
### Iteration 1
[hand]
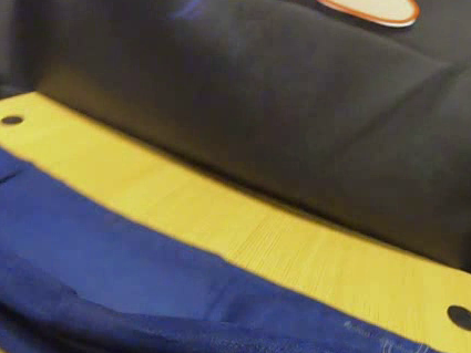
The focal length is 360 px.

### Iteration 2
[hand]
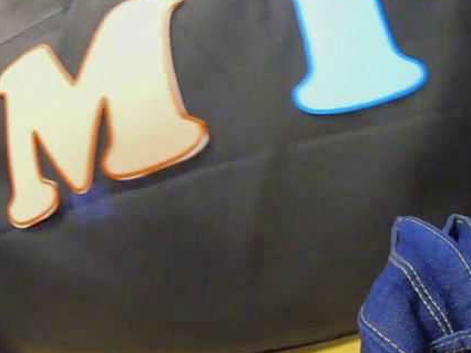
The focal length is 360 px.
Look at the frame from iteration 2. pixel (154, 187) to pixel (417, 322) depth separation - 36.7 centimeters
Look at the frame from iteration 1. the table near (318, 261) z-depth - 43.5 centimeters
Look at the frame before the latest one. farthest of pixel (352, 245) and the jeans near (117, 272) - Pixel (352, 245)
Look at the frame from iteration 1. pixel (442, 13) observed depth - 31.7 centimeters
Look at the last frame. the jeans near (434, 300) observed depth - 13.0 centimeters
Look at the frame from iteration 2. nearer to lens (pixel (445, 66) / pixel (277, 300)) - Pixel (445, 66)
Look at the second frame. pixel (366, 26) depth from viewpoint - 41.5 centimeters
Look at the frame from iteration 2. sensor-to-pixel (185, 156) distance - 49.0 centimeters
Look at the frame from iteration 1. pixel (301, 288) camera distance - 37.9 centimeters
